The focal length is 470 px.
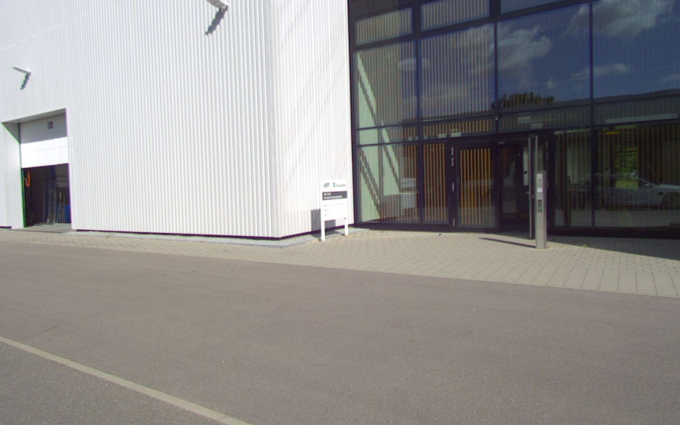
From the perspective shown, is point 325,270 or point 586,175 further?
point 586,175

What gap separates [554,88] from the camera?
1178cm

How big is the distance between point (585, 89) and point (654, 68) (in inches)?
51.7

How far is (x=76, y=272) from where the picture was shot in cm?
866

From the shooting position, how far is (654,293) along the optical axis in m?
6.02

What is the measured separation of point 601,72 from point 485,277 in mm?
7031

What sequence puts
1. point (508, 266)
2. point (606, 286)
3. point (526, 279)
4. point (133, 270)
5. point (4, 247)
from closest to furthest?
1. point (606, 286)
2. point (526, 279)
3. point (508, 266)
4. point (133, 270)
5. point (4, 247)

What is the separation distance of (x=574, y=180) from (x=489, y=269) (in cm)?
524

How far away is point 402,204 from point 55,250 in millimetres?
10467

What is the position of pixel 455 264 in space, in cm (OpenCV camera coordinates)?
(192, 85, 819)

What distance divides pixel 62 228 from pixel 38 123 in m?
4.32

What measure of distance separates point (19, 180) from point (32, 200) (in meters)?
4.56

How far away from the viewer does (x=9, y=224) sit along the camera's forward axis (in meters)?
18.7

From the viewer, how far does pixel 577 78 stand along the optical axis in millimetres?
11536

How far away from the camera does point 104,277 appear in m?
8.18

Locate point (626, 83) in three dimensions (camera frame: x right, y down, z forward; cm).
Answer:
(627, -278, 1092)

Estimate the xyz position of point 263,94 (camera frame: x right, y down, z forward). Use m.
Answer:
(-1.89, -2.80, 11.40)

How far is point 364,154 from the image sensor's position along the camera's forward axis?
15.3m

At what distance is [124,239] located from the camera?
13.5 m

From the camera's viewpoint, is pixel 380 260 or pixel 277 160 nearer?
pixel 380 260

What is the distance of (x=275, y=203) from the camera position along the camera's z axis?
1140 centimetres

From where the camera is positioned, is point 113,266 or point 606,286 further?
point 113,266

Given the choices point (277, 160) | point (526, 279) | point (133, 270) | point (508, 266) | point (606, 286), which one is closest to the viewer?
point (606, 286)
